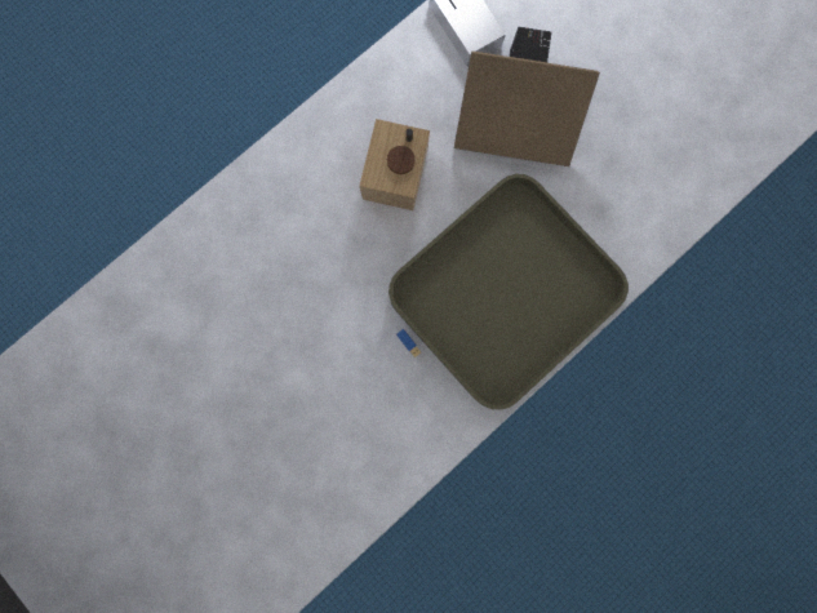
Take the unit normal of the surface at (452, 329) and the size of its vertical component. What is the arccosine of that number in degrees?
0°

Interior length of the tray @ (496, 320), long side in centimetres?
26.6 cm

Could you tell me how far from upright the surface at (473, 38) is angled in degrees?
90°

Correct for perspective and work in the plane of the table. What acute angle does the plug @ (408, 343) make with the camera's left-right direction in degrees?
52°

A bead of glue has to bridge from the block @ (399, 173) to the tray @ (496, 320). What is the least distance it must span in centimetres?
5.6 cm

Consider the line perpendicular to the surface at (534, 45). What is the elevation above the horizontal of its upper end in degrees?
90°

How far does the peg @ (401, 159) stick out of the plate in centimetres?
0.7 cm

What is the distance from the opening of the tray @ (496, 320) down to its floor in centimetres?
2.4 cm

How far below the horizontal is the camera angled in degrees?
84°

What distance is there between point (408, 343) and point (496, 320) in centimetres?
13.2 cm

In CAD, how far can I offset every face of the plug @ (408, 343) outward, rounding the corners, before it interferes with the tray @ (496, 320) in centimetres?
0.9 cm

